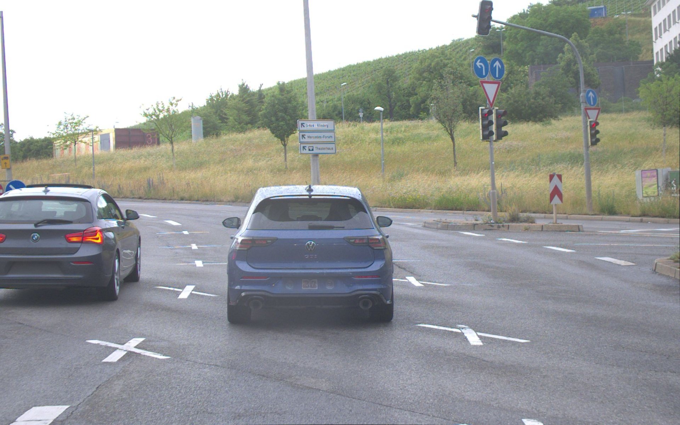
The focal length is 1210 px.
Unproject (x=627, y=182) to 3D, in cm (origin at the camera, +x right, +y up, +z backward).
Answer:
(1058, 94, -4438)

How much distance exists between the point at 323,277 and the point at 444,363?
187 centimetres

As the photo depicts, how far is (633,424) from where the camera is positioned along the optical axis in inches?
312

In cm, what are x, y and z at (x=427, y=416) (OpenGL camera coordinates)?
(60, -139, -816)

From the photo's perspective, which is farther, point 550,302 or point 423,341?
point 550,302

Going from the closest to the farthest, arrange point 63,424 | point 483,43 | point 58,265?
1. point 63,424
2. point 58,265
3. point 483,43

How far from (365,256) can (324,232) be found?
1.52 feet

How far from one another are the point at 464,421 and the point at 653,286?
8773mm

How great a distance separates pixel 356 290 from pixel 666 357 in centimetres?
298

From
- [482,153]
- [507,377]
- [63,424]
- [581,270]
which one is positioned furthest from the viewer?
[482,153]

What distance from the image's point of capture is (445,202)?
44.9 m

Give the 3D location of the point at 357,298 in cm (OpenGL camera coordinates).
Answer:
(19, -87, -1175)

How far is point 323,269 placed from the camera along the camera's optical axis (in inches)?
465

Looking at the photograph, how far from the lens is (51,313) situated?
1420cm

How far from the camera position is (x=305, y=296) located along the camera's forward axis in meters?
11.7

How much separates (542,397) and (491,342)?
2.86 metres

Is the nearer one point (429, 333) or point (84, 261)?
point (429, 333)

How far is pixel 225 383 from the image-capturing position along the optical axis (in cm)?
945

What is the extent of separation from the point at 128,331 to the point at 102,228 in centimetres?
197

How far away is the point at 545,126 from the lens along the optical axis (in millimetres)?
79686

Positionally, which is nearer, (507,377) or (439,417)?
(439,417)

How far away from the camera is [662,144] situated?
209ft

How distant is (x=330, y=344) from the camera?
11.5 m
